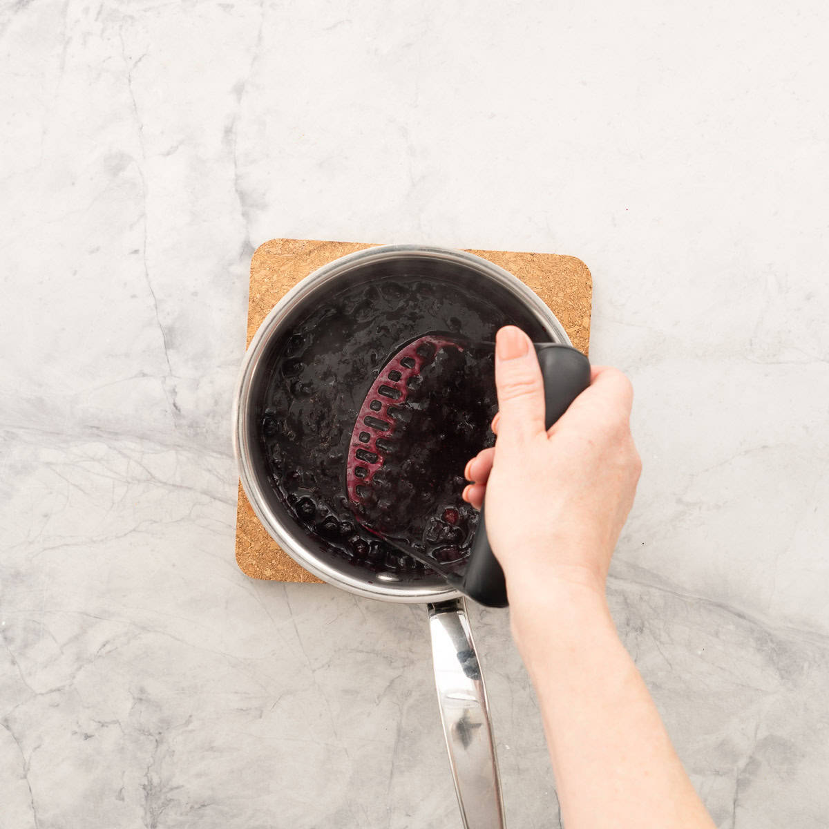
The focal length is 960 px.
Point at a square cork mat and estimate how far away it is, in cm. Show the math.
Position in the image: (311, 256)
Endpoints: (239, 488), (557, 253)
Apparent size = √((557 - 239)² + (488 - 253)²) = 395 px
True size ≈ 23.6 cm
Distance = focal length · true size / apparent size = 960 · 23.6 / 395 = 57.4 cm
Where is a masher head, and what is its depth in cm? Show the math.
Position in the image: (420, 447)
Endpoints: (407, 551), (436, 332)
Apparent size = √((436 - 407)² + (551 - 332)²) = 221 px
True size ≈ 11.5 cm
Distance = focal length · true size / apparent size = 960 · 11.5 / 221 = 50.0 cm
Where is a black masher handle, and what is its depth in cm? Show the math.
Position in the image: (556, 402)
Endpoints: (474, 598), (571, 349)
Apparent size = √((571 - 474)² + (598 - 349)²) = 267 px
True size ≈ 11.6 cm
Distance = focal length · true size / apparent size = 960 · 11.6 / 267 = 41.7 cm
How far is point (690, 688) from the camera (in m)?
0.603
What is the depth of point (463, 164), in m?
0.592
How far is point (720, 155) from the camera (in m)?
0.600
